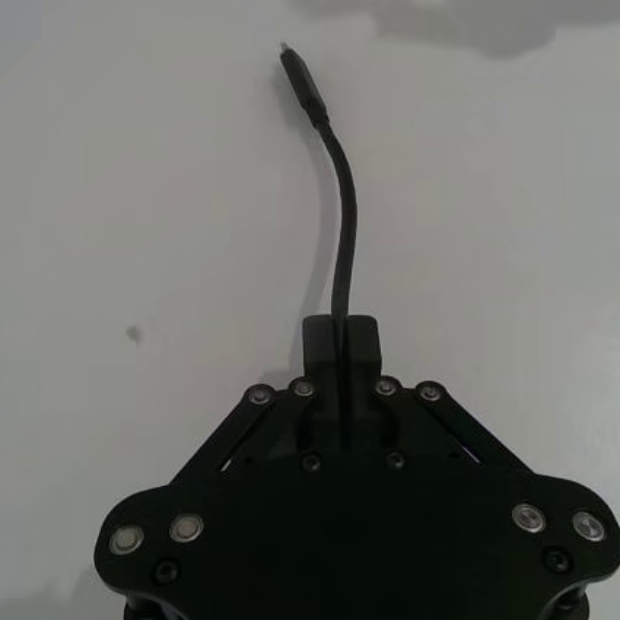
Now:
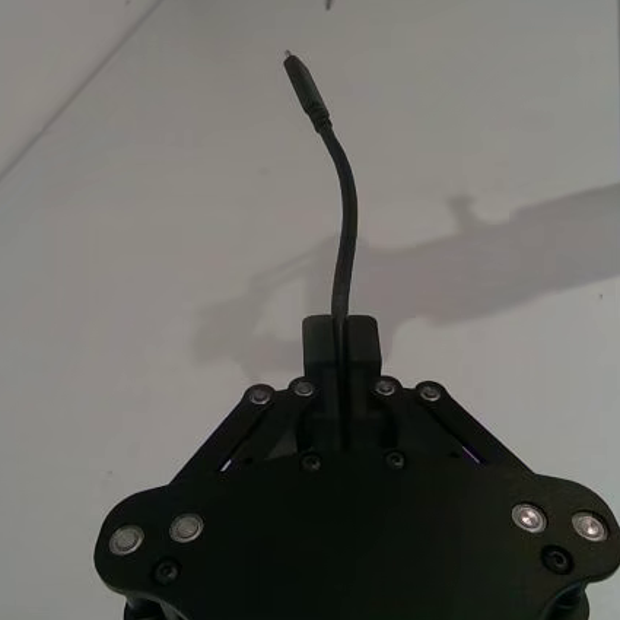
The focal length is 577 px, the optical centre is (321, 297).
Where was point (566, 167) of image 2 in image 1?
out of view
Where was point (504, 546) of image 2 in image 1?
on the gripper
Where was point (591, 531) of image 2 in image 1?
on the gripper
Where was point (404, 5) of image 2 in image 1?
out of view
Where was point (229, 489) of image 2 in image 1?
on the gripper
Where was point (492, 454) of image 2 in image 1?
on the gripper
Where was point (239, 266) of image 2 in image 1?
out of view
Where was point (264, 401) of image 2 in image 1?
on the gripper
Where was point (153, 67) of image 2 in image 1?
out of view
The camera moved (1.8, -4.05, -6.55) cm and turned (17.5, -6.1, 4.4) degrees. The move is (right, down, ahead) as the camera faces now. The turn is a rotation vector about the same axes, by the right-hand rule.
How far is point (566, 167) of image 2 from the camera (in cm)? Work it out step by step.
In image 1: out of view, so can't triangulate
Depth: about 36.4 cm
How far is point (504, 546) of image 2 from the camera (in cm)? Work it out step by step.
In image 1: it moves with the camera, so can't triangulate
Depth: about 9.6 cm
